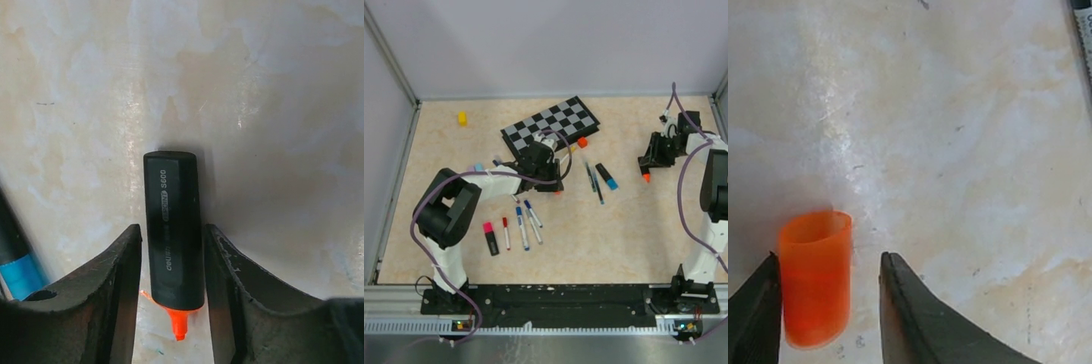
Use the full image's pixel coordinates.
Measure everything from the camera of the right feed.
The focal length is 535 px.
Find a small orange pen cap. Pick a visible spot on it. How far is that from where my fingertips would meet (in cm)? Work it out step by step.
Where the fingertips would meet: pixel (834, 267), depth ~ 14.9 cm
Small orange pen cap: pixel (816, 294), depth ~ 13.7 cm
Forward = object depth - fingertip depth = 13.7 - 14.9 = -1.2 cm
Right of the fingertips ~ -0.5 cm
Down from the fingertips ~ 0.5 cm
Total distance = sqrt(forward**2 + right**2 + down**2) = sqrt((-1.2)**2 + (-0.5)**2 + 0.5**2) = 1.4 cm
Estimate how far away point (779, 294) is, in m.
0.111
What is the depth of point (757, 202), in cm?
14.6
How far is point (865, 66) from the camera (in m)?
0.148
